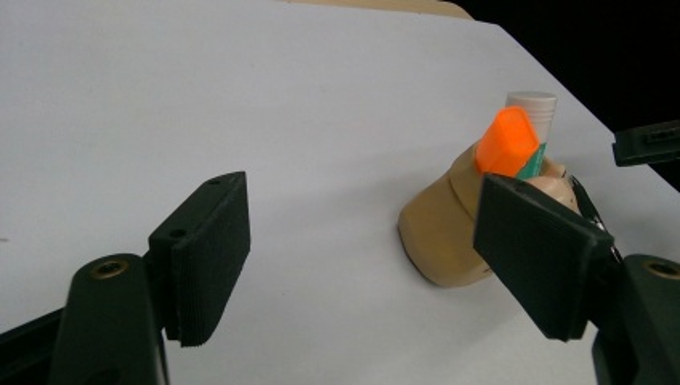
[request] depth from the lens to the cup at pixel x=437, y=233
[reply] Roughly 210 mm.
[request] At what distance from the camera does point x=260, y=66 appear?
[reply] 302 mm, roughly.
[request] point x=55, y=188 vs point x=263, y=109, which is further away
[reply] That's point x=263, y=109.
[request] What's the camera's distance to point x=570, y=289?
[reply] Estimated at 74 mm.
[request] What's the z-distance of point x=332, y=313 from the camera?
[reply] The depth is 196 mm.
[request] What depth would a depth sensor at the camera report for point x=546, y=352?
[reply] I'd say 232 mm.
